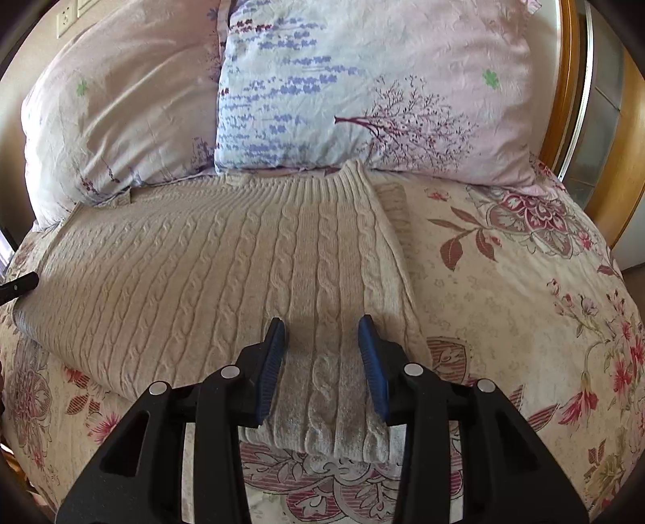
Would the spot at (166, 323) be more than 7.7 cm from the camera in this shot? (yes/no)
yes

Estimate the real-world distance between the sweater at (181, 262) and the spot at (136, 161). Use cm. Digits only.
22.2

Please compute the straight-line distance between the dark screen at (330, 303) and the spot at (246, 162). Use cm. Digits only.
not visible

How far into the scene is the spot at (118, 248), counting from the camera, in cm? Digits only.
17.1

